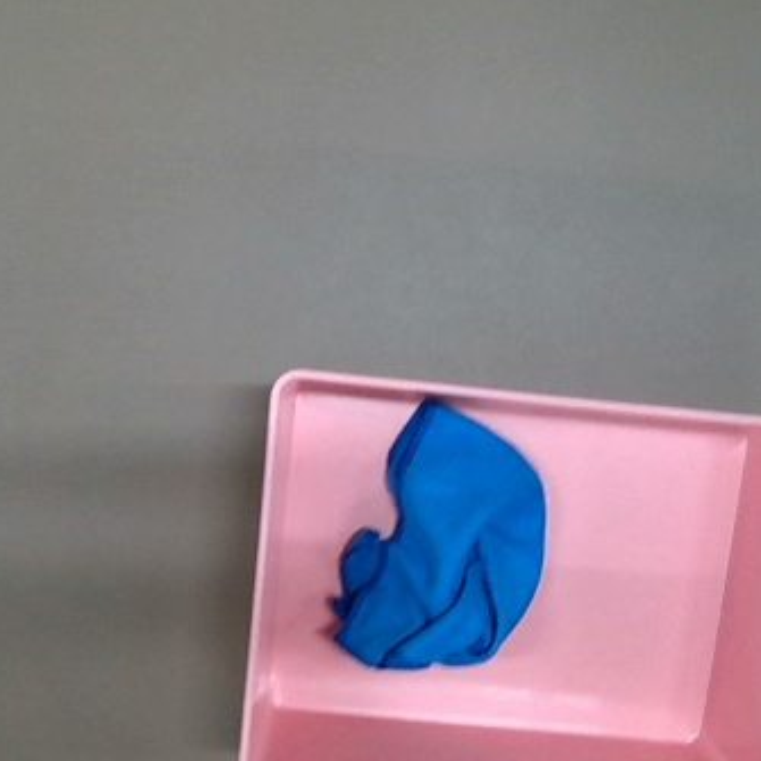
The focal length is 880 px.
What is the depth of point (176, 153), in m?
0.55
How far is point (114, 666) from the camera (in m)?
0.60
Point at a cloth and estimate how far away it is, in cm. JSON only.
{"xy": [435, 594], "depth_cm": 54.3}
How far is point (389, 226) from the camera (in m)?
0.56
